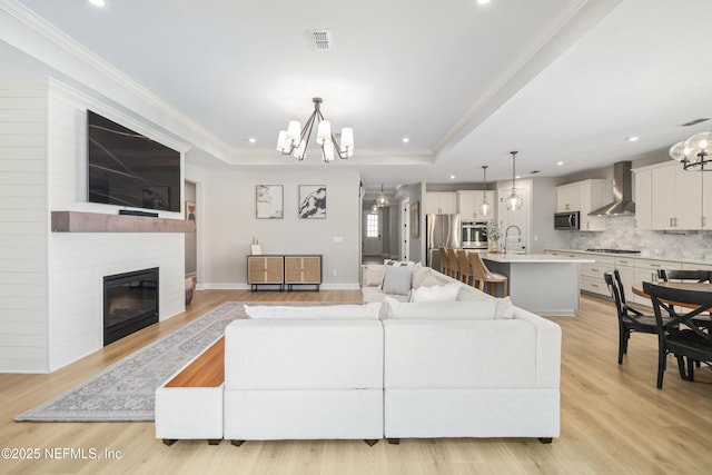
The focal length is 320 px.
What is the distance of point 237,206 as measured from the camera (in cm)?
707

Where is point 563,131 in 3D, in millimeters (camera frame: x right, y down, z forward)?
(2769, -1410, 4324)

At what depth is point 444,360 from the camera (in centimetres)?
187

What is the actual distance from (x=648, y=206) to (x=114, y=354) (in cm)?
789

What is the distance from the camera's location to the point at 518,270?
4984mm

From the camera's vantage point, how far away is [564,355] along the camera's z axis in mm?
3365

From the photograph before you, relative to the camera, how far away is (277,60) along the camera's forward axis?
298 cm

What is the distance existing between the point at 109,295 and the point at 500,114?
4860 mm

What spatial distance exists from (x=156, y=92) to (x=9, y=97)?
4.03 feet

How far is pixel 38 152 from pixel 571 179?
931 centimetres

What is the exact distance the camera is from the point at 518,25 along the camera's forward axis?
2438 mm

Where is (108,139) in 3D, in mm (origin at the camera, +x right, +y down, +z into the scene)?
(-2672, -1057, 3498)

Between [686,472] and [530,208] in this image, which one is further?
[530,208]

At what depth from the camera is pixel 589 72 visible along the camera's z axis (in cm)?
270

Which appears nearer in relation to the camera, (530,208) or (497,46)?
(497,46)

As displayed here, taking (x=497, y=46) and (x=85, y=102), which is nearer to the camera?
(x=497, y=46)

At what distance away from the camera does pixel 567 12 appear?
2273 mm

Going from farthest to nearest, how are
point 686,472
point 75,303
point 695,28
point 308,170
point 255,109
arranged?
point 308,170, point 255,109, point 75,303, point 695,28, point 686,472

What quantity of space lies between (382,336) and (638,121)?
432 centimetres

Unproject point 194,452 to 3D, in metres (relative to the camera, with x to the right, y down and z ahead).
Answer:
(-0.93, 1.23, 1.85)

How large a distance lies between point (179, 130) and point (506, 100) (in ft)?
13.6

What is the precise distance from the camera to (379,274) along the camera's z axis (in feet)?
16.0

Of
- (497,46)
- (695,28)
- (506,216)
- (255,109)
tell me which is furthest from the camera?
(506,216)
